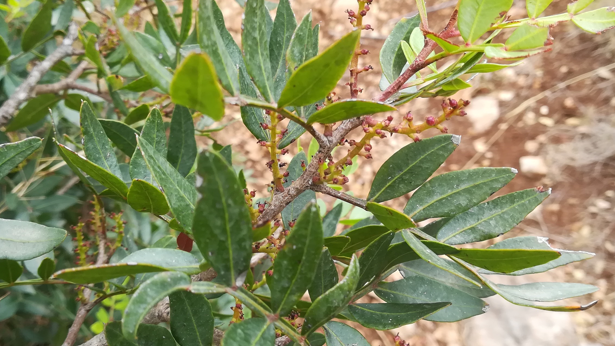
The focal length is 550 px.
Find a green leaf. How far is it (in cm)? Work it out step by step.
Pixel: (133, 266)
Edges: (54, 278), (195, 257)
Apparent span = √((195 - 54)² + (278 - 257)²) = 143 px
Actual span ≈ 3.6 cm
Depth = focal length · actual span / apparent span = 550 · 3.6 / 143 = 13.8 cm
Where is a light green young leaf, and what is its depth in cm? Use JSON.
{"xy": [8, 237], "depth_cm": 17.2}
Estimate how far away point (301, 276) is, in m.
0.144
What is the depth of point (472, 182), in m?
0.170
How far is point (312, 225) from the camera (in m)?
0.135
